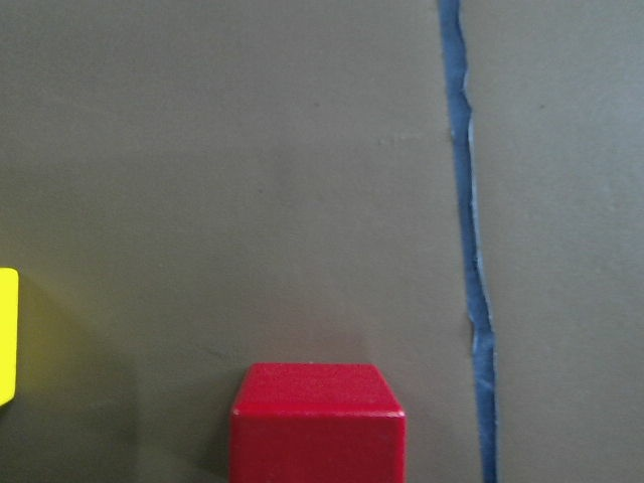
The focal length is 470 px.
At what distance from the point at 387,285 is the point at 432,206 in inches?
1.42

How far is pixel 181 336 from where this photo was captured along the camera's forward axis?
18.0 centimetres

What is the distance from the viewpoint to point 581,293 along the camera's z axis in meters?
0.19

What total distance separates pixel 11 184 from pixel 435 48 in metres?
0.17

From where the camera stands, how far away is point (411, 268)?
0.19m

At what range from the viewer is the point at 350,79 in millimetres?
185

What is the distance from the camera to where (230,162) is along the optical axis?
0.596 feet

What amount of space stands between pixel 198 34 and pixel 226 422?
15.0 centimetres

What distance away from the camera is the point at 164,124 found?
180 mm

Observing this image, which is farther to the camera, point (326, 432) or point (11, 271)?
point (11, 271)

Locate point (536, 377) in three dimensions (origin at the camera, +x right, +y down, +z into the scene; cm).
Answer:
(8.6, 5.4, 18.8)

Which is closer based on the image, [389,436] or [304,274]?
[389,436]

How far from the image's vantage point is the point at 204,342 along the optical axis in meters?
0.18

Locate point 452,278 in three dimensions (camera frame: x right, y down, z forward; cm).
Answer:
(5.2, 1.4, 18.7)

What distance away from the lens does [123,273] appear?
0.18 m

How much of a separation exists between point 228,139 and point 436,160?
82 millimetres

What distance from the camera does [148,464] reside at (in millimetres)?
178

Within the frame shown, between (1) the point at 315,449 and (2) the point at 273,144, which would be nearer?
(1) the point at 315,449

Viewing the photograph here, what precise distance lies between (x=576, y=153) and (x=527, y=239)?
0.135 feet

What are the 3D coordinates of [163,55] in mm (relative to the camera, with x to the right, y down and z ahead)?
(-61, -73, 180)

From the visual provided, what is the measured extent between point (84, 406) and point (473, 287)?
157mm
